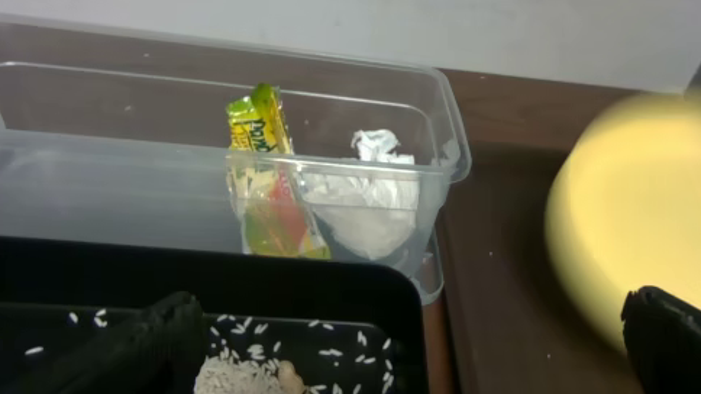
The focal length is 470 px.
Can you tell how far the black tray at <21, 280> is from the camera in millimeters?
About 245 millimeters.
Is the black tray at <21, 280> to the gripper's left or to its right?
Left.
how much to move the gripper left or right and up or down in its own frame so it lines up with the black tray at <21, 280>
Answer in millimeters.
Left by 206 millimeters / down by 98 millimeters.
